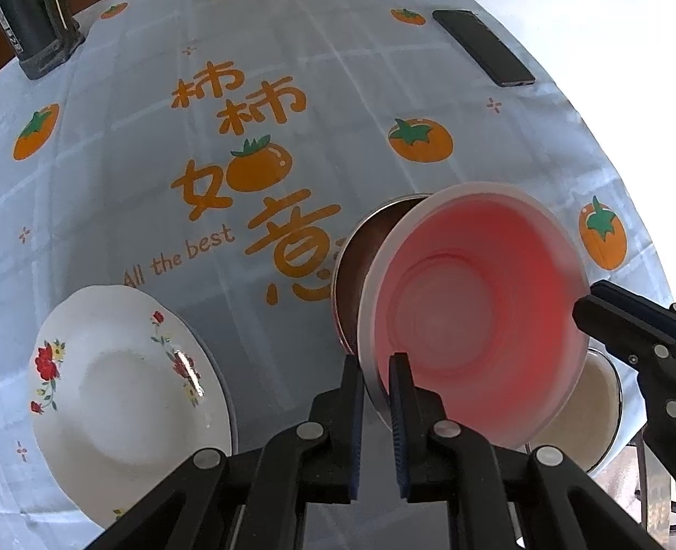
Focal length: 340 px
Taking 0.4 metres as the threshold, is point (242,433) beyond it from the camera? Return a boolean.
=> false
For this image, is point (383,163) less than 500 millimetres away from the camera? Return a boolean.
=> true
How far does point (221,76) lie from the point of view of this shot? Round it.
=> Maybe 29 centimetres.
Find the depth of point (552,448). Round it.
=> Point (552,448) sits about 6 centimetres away.
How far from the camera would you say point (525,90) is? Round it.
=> That's 33 centimetres.
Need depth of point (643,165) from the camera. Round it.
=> About 69 centimetres.
